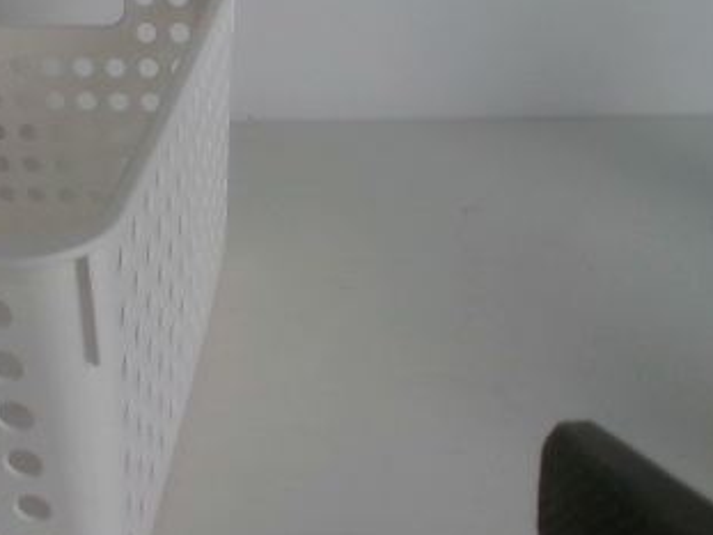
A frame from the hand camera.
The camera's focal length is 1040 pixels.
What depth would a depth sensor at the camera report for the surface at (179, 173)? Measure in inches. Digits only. 12.2
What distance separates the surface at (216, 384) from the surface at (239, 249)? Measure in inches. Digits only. 4.4
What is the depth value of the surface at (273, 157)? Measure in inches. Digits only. 23.8
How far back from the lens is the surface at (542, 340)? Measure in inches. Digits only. 17.4
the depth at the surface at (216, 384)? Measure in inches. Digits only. 16.2
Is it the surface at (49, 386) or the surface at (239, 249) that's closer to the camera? surface at (49, 386)
